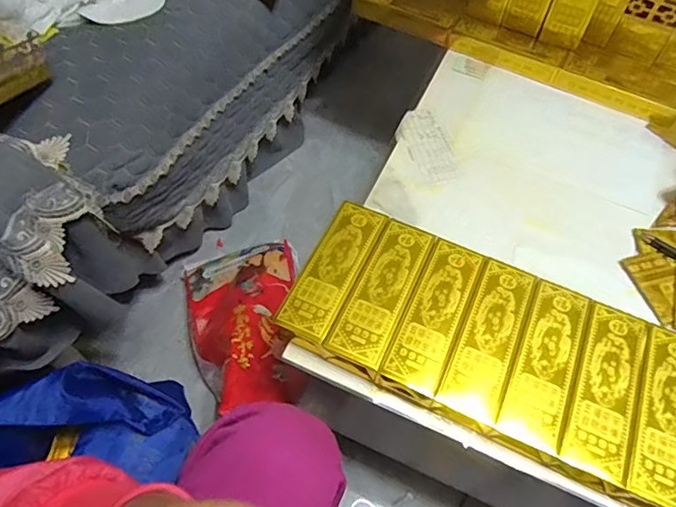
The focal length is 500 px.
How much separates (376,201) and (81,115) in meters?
0.457

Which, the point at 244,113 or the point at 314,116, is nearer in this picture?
the point at 244,113

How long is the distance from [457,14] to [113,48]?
0.579 m

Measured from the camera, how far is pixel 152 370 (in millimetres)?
951

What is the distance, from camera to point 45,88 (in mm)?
757

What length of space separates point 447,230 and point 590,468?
319 millimetres

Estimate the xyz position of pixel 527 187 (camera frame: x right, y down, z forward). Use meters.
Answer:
(0.271, -0.094, 0.706)

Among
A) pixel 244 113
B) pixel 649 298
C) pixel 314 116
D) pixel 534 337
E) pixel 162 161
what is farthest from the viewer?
pixel 314 116

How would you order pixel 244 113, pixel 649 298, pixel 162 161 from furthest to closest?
pixel 244 113
pixel 162 161
pixel 649 298

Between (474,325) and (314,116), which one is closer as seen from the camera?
(474,325)

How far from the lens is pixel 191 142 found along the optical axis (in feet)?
2.840

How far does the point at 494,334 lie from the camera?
0.554m

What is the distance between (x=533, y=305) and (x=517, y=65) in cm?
45.8

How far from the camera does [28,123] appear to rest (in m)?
0.764

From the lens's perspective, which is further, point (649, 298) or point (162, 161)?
point (162, 161)

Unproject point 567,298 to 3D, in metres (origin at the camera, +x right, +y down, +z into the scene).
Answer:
(0.269, 0.052, 0.579)

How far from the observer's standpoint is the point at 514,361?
538mm

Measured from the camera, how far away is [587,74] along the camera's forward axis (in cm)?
78.9

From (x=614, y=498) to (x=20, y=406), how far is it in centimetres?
72.1

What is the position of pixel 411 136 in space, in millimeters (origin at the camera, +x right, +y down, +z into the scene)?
(114, -179, 759)

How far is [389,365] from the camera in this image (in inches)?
21.15

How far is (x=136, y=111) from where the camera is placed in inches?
29.87

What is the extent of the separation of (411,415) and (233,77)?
0.691 meters
